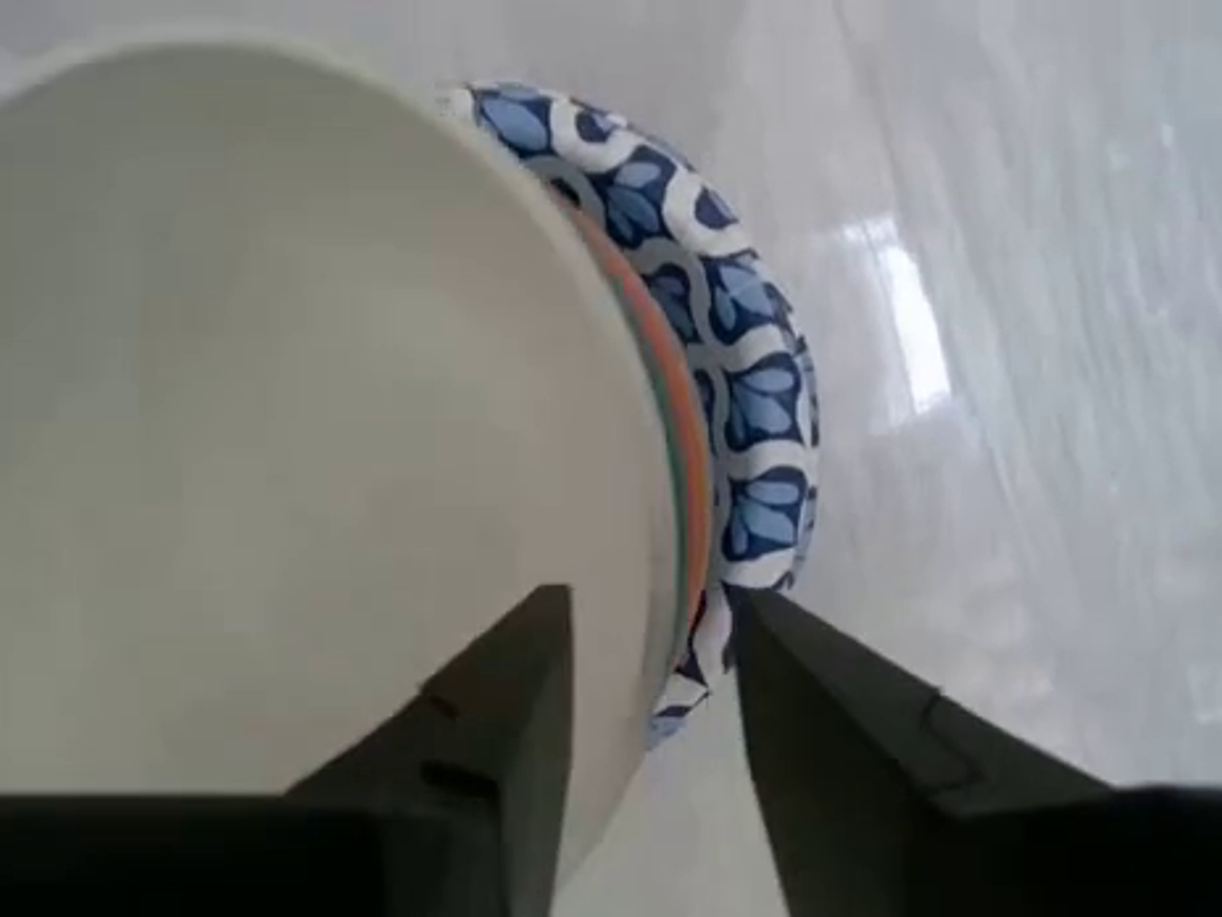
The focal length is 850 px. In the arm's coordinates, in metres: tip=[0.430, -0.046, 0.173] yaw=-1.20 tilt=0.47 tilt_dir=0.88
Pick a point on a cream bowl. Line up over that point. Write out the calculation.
Cream bowl: at (219, 420)
Where the gripper would land: (675, 606)
Gap right in the image ≈ -0.107 m
Gap up in the image ≈ 0.036 m
Image right, in the arm's axes = (cos(yaw), sin(yaw)) = (cos(-1.20), sin(-1.20)) = (0.362, -0.932)
Image up, in the arm's axes = (-sin(yaw), cos(yaw)) = (0.932, 0.362)
Move = gap right · image right + gap up · image up = -0.107 · (0.362, -0.932) + 0.036 · (0.932, 0.362) = (-0.005, 0.113) m
New position = tip + move = (0.430, -0.046) + (-0.005, 0.113) = (0.425, 0.067) m
Distance to move = √((-0.005)² + 0.113²) = 0.113 m
Lined up to begin with (within 0.02 m)? 0.113 ≥ 0.02, so no
